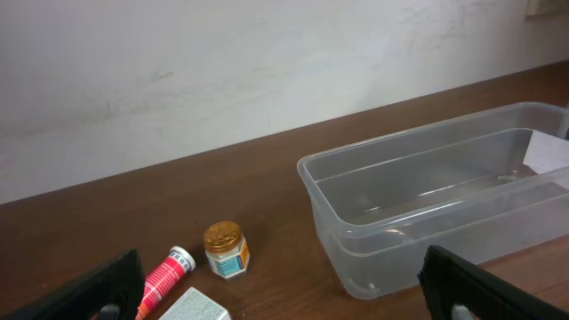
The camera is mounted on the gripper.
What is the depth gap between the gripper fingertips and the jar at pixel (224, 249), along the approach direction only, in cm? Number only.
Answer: 15.2
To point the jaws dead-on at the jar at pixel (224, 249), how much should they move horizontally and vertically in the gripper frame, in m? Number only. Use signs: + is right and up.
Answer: (-0.062, -0.137)
